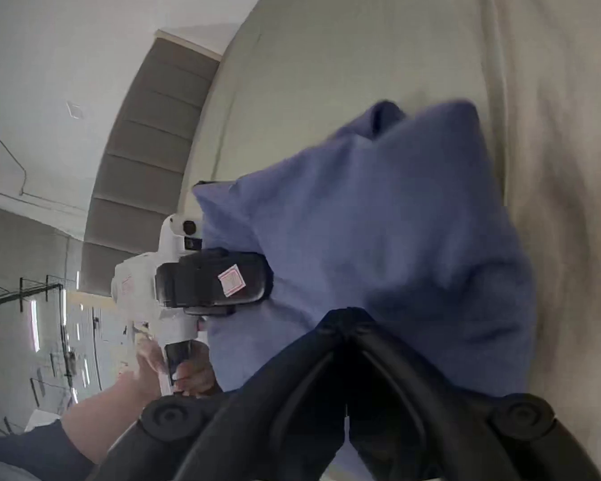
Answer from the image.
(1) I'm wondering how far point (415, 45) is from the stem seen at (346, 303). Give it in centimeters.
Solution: I'd need a view that shows the stem, and this one doesn't.
(2) is there a grey headboard here
Reply YES or NO.
Solution: YES
